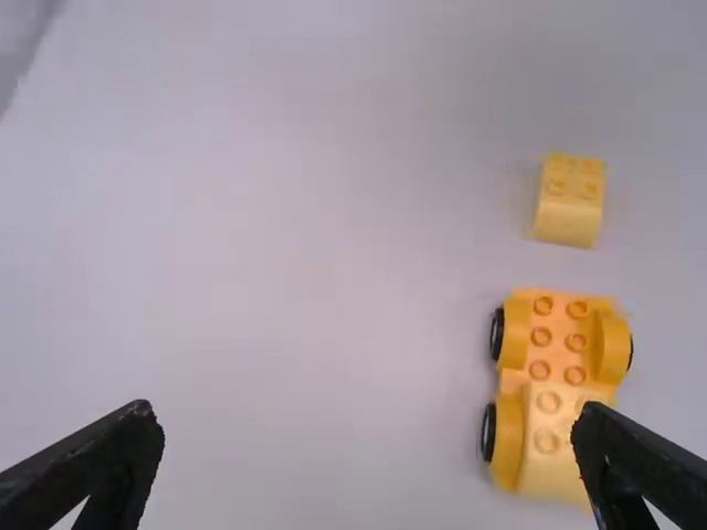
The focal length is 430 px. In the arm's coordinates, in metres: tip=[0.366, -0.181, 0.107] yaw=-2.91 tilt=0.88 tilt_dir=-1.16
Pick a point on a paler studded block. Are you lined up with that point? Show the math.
Paler studded block: pixel (549, 424)
Where the gripper would land, going straight down: (422, 440)
Gap right in the picture ≈ 0.057 m
Gap up in the picture ≈ 0.005 m
Picture right, in the arm's axes = (cos(yaw), sin(yaw)) = (cos(-2.91), sin(-2.91)) = (-0.973, -0.230)
Picture up, in the arm's axes = (-sin(yaw), cos(yaw)) = (0.230, -0.973)
Move = gap right * picture right + gap up * picture up = 0.057 * (-0.973, -0.230) + 0.005 * (0.230, -0.973) = (-0.054, -0.018) m
New position = tip + move = (0.366, -0.181) + (-0.054, -0.018) = (0.312, -0.199) m
Length of the move = sqrt((-0.054)^2 + (-0.018)^2) = 0.057 m
Lined up (within 0.02 m)? 0.057 >= 0.02, so no
